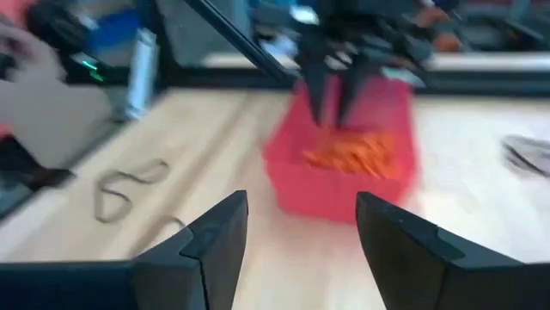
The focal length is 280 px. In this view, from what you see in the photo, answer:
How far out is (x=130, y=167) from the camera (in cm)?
35.6

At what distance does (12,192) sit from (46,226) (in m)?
0.10

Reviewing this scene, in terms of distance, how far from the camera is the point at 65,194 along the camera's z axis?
32.4 centimetres

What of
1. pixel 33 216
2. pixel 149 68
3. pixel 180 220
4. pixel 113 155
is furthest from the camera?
pixel 149 68

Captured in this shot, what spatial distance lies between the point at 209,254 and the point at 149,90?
495 millimetres

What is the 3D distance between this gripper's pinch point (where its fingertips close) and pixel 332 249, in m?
0.15

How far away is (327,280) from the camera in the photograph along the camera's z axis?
0.21 metres

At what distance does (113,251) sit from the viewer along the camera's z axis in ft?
0.83

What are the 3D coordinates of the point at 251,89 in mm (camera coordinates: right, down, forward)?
(-48, -126, 517)

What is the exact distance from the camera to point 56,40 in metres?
0.54

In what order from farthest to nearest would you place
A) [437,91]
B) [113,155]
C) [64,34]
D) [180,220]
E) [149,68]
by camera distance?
[64,34] → [149,68] → [437,91] → [113,155] → [180,220]

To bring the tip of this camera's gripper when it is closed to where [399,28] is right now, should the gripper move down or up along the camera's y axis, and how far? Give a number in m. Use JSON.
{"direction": "up", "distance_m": 0.137}

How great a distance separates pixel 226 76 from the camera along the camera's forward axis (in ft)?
1.77

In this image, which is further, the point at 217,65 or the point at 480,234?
the point at 217,65

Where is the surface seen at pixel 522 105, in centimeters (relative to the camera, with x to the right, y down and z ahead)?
(34.9, -7.4, 39.3)

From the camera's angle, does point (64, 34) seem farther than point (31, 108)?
No

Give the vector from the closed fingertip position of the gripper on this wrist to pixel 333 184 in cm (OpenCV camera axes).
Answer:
(3.4, 0.4, 11.5)

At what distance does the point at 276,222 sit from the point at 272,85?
0.30 metres

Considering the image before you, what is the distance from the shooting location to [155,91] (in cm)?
52.0

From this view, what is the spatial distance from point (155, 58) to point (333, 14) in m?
0.36

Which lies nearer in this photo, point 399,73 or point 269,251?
point 269,251

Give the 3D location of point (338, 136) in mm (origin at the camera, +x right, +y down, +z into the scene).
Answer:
(77, -26, 356)

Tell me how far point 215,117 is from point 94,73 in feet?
1.17

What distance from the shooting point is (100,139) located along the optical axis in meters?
0.42

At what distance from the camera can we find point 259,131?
40.0cm

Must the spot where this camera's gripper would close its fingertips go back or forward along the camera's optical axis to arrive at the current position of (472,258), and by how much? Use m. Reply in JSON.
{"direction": "back", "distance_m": 0.048}

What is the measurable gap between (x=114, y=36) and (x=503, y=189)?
320.0 centimetres
